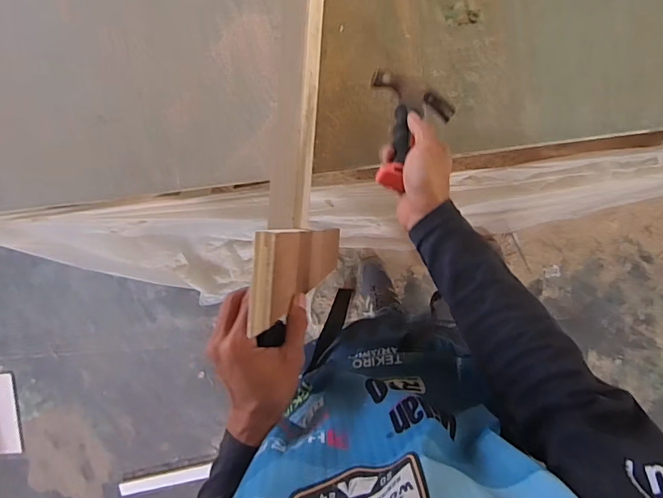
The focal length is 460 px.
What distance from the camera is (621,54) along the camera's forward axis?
56.8 centimetres

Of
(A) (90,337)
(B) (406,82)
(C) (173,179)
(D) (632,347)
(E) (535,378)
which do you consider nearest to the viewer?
(E) (535,378)

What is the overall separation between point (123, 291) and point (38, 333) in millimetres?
368

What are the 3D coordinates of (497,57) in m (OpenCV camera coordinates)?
(0.220, -0.252, 0.594)

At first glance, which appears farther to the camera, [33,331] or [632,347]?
[33,331]

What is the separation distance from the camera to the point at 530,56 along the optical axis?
0.585 meters

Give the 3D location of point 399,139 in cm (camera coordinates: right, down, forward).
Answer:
(7.8, -12.4, 51.9)

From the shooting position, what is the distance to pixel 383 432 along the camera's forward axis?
0.406m

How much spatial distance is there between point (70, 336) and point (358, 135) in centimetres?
135.4

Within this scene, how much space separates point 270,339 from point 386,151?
0.781 feet

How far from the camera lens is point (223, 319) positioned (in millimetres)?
445

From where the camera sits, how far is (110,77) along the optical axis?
681 millimetres

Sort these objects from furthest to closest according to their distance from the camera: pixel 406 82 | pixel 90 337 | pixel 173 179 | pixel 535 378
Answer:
1. pixel 90 337
2. pixel 173 179
3. pixel 406 82
4. pixel 535 378

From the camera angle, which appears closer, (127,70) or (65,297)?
(127,70)

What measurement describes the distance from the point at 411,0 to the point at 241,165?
32.1 cm

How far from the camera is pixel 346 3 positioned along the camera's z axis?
0.625 m

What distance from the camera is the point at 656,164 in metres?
1.094

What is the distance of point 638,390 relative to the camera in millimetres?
1285

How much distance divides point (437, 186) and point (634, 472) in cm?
28.5

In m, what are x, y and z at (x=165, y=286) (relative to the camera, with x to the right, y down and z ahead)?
(-0.542, 0.124, 1.527)

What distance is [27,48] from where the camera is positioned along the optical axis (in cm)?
69.6

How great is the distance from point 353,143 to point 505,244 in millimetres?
847

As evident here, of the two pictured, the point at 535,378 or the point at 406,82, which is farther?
the point at 406,82
